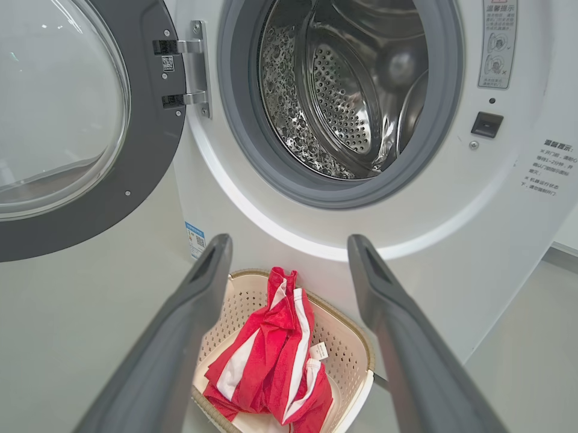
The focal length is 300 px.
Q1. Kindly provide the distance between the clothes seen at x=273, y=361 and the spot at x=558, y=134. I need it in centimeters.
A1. 41.0 cm

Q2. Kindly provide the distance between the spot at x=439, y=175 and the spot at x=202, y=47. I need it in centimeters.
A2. 37.0 cm

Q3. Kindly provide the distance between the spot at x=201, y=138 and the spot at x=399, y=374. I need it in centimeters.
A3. 51.1 cm

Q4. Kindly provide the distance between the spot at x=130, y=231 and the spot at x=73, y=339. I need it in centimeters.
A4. 36.9 cm

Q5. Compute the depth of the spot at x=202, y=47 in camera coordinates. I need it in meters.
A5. 0.440 m

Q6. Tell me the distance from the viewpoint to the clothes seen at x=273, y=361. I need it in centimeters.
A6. 41.6 cm

